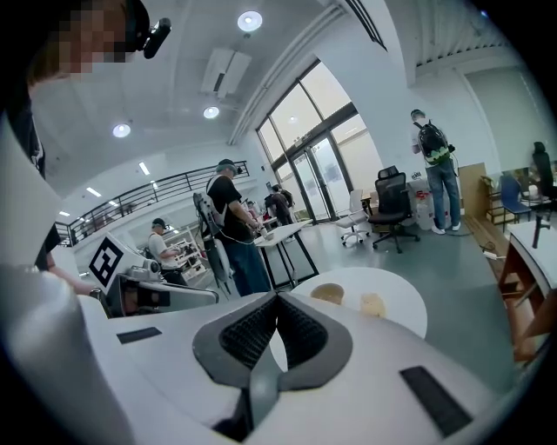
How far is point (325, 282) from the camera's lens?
0.529 m

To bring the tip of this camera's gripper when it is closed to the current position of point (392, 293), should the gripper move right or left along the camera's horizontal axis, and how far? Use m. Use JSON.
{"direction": "right", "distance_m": 0.383}

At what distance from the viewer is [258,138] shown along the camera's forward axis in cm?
459.4

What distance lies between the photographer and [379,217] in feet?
5.024

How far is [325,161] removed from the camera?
3290 millimetres

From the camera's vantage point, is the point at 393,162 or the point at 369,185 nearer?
the point at 393,162

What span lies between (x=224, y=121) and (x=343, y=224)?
5.702m

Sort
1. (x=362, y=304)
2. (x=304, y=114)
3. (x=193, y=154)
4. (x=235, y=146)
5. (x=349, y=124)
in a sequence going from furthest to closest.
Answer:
(x=235, y=146)
(x=193, y=154)
(x=304, y=114)
(x=349, y=124)
(x=362, y=304)

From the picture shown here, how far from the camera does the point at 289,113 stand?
341.8 centimetres

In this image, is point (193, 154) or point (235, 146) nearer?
point (193, 154)

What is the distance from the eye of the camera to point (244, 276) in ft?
4.080

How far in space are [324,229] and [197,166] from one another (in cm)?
467.7

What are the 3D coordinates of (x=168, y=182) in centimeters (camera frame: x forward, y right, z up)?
(334.4, -354.4, 133.1)

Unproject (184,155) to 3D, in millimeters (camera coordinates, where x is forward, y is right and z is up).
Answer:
(3665, -3328, 2429)

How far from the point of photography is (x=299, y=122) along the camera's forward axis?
3.312m

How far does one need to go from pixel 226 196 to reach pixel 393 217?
1.904 m

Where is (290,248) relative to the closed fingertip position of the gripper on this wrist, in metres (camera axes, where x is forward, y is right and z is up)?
(2.997, 0.267, -0.516)

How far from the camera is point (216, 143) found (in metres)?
4.387

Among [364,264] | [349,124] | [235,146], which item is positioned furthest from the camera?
[235,146]

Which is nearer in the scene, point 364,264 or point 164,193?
point 364,264

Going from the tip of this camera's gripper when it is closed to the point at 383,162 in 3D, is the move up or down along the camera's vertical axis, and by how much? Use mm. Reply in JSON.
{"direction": "up", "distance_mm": 1305}

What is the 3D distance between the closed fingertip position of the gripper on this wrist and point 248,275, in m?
1.242

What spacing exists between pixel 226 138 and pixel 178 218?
363.9 centimetres

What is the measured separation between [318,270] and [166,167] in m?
5.191

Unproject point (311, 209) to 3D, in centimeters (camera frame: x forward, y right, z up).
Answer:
(417.5, 103.1, 50.4)

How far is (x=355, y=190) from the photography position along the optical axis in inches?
82.09

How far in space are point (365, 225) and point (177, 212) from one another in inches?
208.39
